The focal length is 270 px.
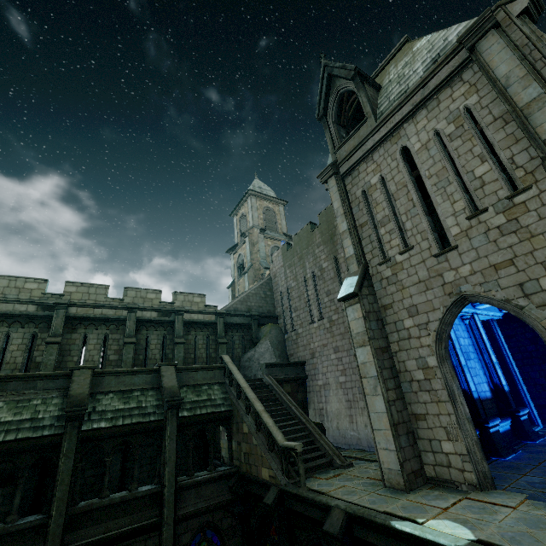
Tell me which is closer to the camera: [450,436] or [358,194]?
[450,436]

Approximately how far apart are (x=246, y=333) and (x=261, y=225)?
15.6 m

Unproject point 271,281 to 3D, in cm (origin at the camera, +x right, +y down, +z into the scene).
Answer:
(-11, 78, 2392)

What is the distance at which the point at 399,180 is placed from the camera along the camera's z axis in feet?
34.6

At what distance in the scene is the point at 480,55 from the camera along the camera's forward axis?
821cm

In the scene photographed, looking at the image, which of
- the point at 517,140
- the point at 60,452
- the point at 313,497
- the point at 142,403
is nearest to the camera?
the point at 517,140

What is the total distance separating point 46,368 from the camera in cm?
1339

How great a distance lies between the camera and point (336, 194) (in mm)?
12672

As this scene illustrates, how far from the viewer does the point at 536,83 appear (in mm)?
6965

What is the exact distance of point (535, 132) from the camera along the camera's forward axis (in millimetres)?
6871

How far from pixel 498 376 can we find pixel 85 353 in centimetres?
2080

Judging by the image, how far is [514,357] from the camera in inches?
609

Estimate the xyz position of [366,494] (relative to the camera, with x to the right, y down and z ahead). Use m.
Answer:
(2.74, 6.48, 8.00)

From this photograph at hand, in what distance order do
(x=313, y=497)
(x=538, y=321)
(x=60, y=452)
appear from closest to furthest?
(x=538, y=321) → (x=313, y=497) → (x=60, y=452)

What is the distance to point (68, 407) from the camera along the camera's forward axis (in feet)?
33.3

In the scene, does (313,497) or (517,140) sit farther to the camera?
(313,497)

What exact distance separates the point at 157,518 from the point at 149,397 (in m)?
4.36

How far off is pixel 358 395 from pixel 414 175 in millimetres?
11586

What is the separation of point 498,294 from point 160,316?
16929 mm

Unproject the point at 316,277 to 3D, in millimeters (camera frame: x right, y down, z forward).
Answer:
(3013, 328, 19094)

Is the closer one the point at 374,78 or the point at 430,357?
the point at 430,357

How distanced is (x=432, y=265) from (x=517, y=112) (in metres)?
4.59

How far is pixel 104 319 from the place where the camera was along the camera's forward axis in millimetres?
15930
